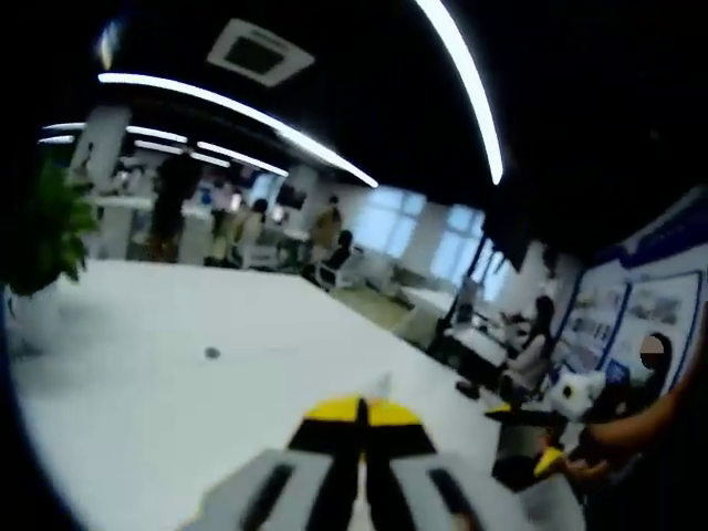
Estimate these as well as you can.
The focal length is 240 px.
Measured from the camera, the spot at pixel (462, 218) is 13.5 feet away.
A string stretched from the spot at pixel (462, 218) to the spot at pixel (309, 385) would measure 14.6 feet.
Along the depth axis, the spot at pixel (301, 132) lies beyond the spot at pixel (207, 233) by 3.0 feet.
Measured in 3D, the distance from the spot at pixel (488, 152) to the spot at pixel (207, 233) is 11.0 feet.
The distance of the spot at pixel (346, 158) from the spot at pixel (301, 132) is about 4.1 feet.
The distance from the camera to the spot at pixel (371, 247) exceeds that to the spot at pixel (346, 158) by 2.4 feet.
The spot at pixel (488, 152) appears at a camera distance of 6.0 feet.
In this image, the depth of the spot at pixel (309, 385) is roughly 1.5 feet.
